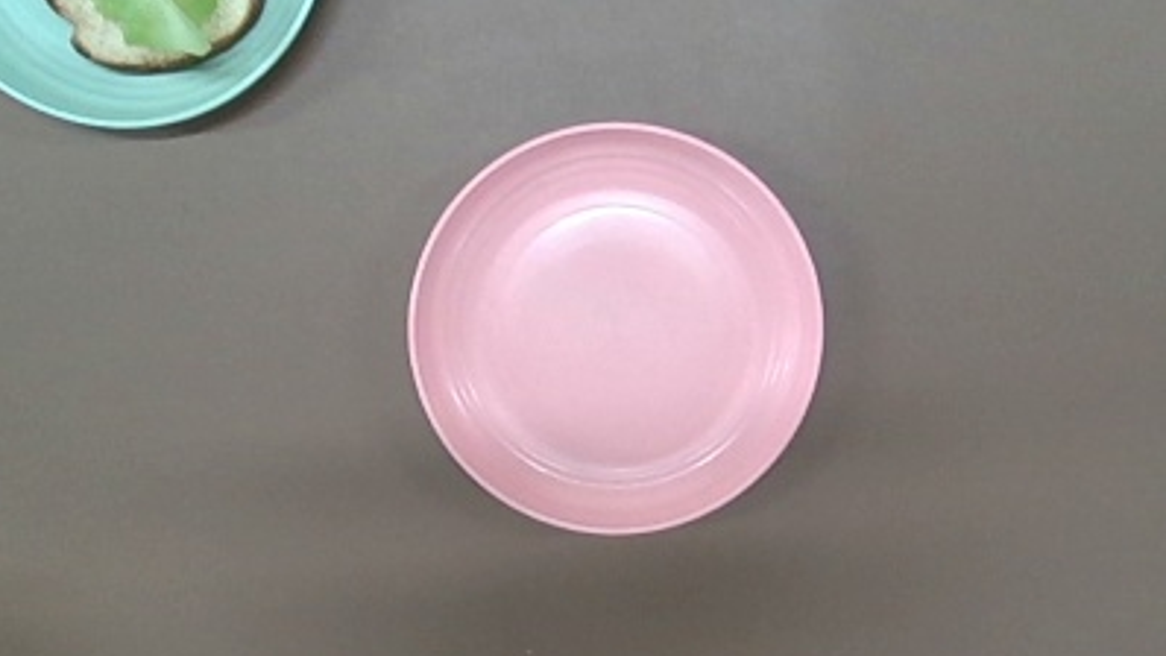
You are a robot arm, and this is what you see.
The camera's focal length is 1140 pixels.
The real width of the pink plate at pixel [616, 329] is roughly 19.8 centimetres.
